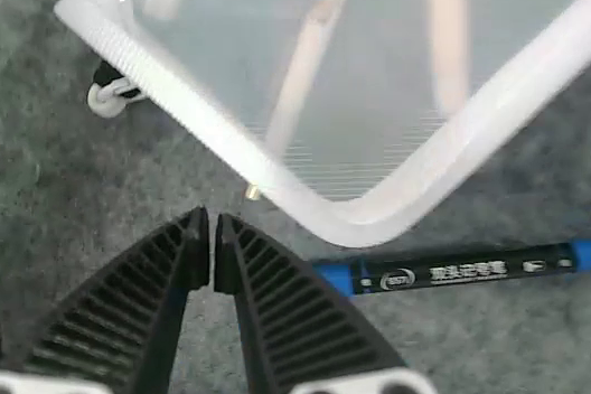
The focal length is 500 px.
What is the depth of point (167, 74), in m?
0.18
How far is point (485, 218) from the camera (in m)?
0.18
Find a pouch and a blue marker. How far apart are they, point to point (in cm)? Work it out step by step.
Pouch: pixel (363, 33), depth ≈ 17.8 cm
Blue marker: pixel (442, 270), depth ≈ 17.7 cm
Gap across the image ≈ 8.8 cm
Depth gap = 17.8 − 17.7 = 0.1 cm
Total distance = √(gap across the image² + depth gap²) = √(8.8² + 0.1²) = 8.8 cm
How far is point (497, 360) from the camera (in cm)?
18.9
